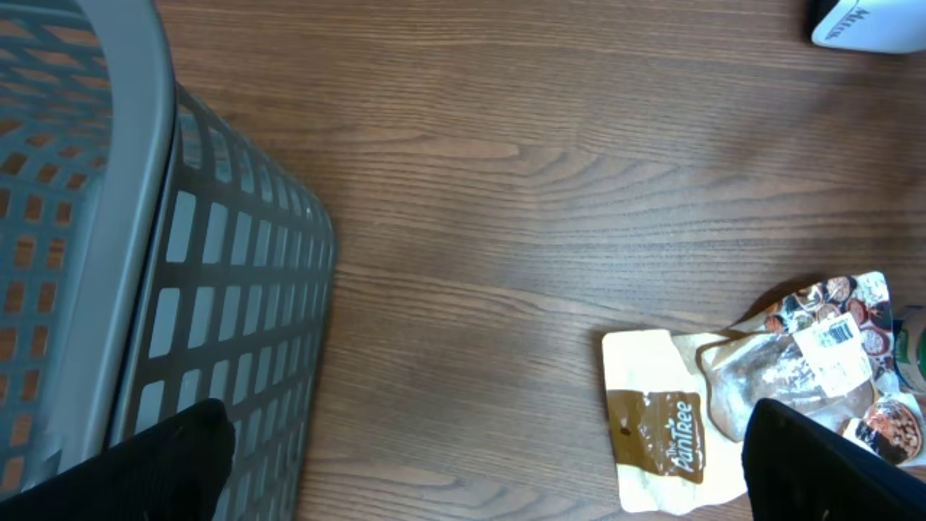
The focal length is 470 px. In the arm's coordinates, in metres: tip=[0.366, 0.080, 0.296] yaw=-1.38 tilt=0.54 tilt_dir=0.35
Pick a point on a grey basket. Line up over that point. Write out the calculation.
Grey basket: pixel (168, 253)
Spot straight below the gripper: (497, 329)
Offset right in the image: about -0.112 m
Offset up in the image: about 0.040 m
Image right, in the arm's axes = (cos(yaw), sin(yaw)) = (cos(-1.38), sin(-1.38)) = (0.190, -0.982)
Image up, in the arm's axes = (-sin(yaw), cos(yaw)) = (0.982, 0.190)
Move = offset right * image right + offset up * image up = -0.112 * (0.190, -0.982) + 0.040 * (0.982, 0.190) = (0.018, 0.118) m
Goal = tip + move = (0.366, 0.080) + (0.018, 0.118) = (0.384, 0.198) m
Distance to move = sqrt(0.018^2 + 0.118^2) = 0.119 m
Lined up before moving (within 0.02 m)? 0.119 >= 0.02, so no
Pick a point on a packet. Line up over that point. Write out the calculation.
Packet: pixel (805, 355)
Spot straight below the gripper: (497, 329)
Offset right in the image: about 0.221 m
Offset up in the image: about -0.012 m
Image right, in the arm's axes = (cos(yaw), sin(yaw)) = (cos(-1.38), sin(-1.38)) = (0.190, -0.982)
Image up, in the arm's axes = (-sin(yaw), cos(yaw)) = (0.982, 0.190)
Move = offset right * image right + offset up * image up = 0.221 * (0.190, -0.982) + (-0.012) * (0.982, 0.190) = (0.030, -0.219) m
Goal = tip + move = (0.366, 0.080) + (0.030, -0.219) = (0.396, -0.139) m
Distance to move = sqrt(0.030^2 + (-0.219)^2) = 0.221 m
Lined up before moving (within 0.02 m)? 0.221 >= 0.02, so no
